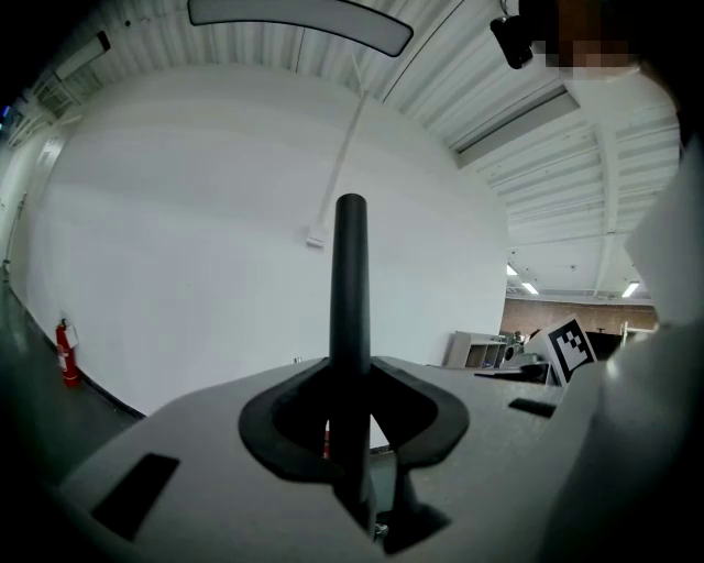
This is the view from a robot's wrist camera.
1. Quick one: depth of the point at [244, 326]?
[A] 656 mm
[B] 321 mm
A
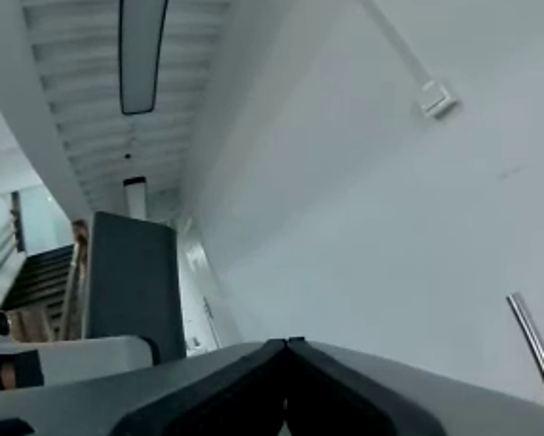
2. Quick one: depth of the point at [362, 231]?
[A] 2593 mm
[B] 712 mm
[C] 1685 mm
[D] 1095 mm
D
